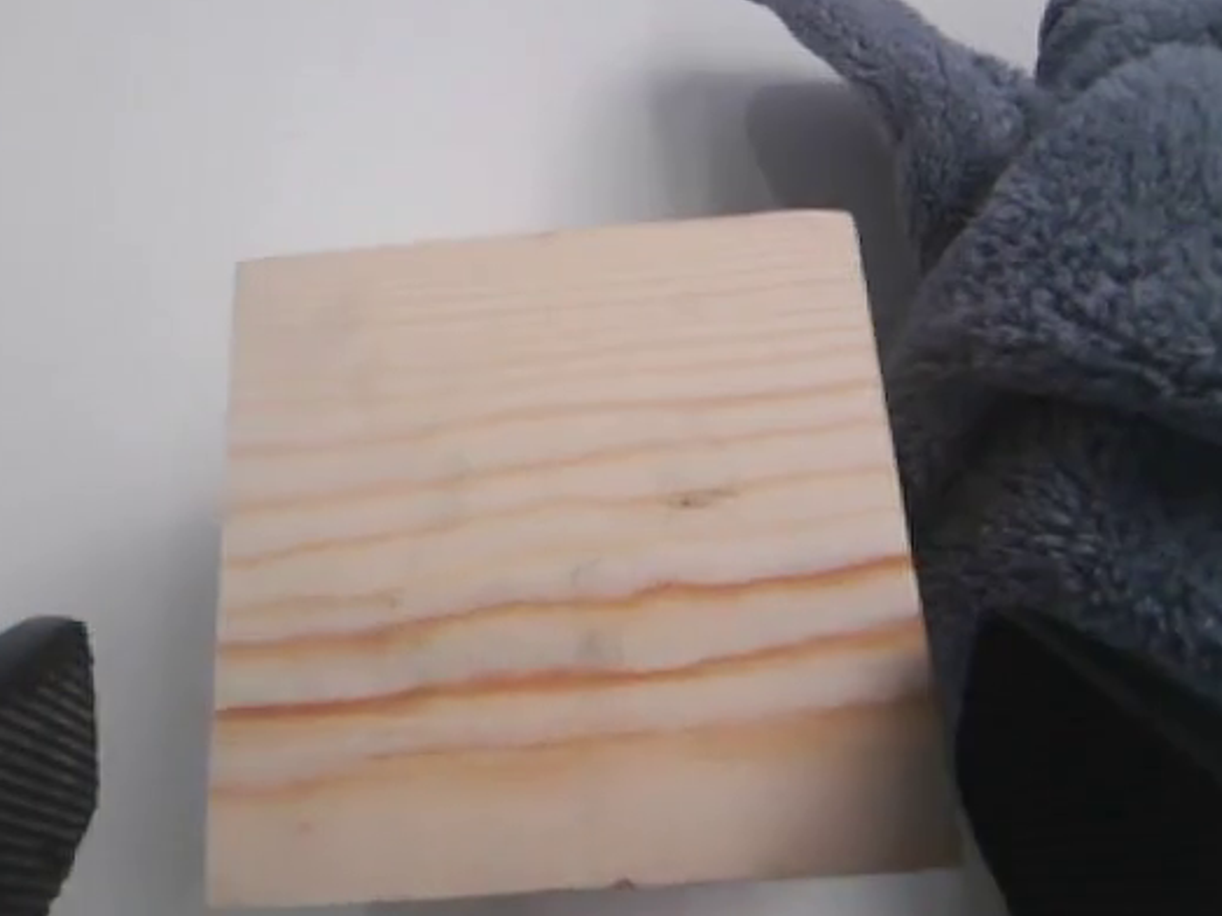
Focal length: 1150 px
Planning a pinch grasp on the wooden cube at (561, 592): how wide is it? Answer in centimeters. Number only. 8.0
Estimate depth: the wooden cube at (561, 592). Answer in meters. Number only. 0.132
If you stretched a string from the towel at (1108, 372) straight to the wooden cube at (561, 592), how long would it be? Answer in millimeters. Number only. 75
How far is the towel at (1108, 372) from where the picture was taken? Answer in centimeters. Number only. 14.6
